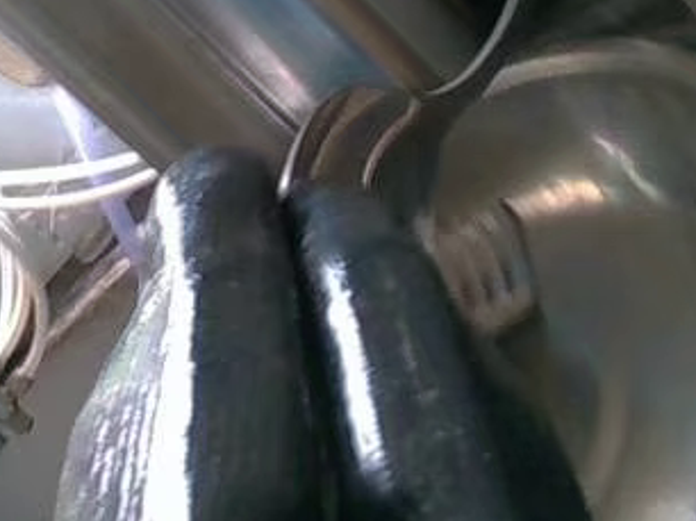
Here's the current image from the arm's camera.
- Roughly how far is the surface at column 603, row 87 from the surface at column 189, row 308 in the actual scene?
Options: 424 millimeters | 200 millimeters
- 200 millimeters
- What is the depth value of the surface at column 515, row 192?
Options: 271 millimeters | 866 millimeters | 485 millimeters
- 271 millimeters
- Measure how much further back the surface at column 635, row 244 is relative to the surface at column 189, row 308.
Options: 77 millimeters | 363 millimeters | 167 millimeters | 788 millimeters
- 167 millimeters
